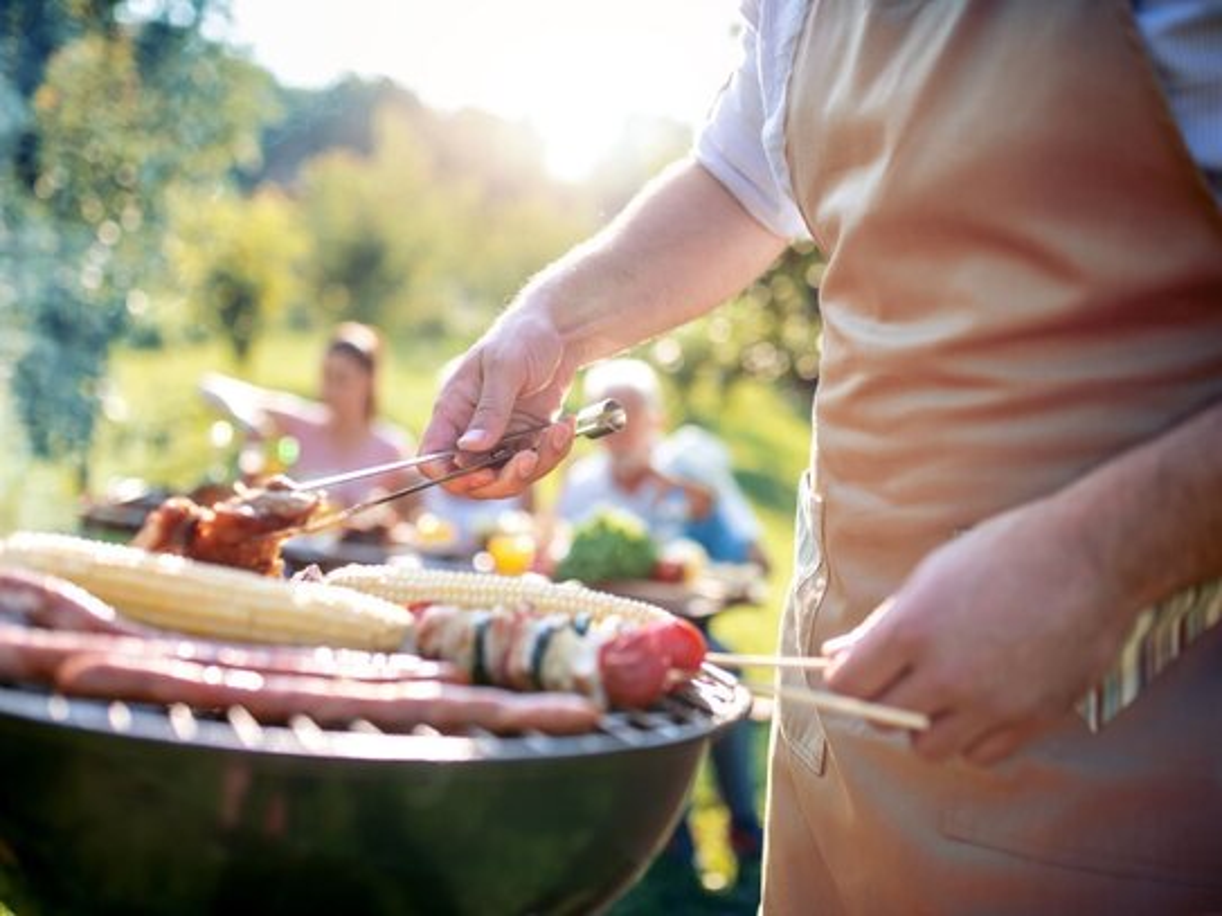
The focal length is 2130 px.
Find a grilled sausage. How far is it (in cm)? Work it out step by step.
Position in the image: (322, 696)
Endpoints: (57, 674), (597, 719)
Size in the image = sqrt((597 - 57)**2 + (719 - 674)**2) = 542 px
Actual size ~ 25.2 cm
Depth = focal length * actual size / size in the image = 2130 * 25.2 / 542 = 99.0 cm
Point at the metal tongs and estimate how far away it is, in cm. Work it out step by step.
Position in the image: (502, 453)
Endpoints: (277, 534), (624, 412)
Size in the image = sqrt((624 - 277)**2 + (534 - 412)**2) = 368 px
Actual size ~ 24.0 cm
Depth = focal length * actual size / size in the image = 2130 * 24.0 / 368 = 138.9 cm
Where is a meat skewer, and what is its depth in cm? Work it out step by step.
Position in the image: (563, 651)
Endpoints: (417, 635), (698, 667)
Size in the image = sqrt((698 - 417)**2 + (667 - 635)**2) = 283 px
Actual size ~ 14.3 cm
Depth = focal length * actual size / size in the image = 2130 * 14.3 / 283 = 107.6 cm
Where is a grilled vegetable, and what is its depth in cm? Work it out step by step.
Position in the image: (489, 593)
Endpoints: (327, 575), (669, 615)
Size in the image = sqrt((669 - 327)**2 + (615 - 575)**2) = 344 px
Actual size ~ 19.6 cm
Depth = focal length * actual size / size in the image = 2130 * 19.6 / 344 = 121.4 cm
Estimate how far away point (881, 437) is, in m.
1.201
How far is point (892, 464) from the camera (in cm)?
119.3
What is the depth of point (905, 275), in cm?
118.1
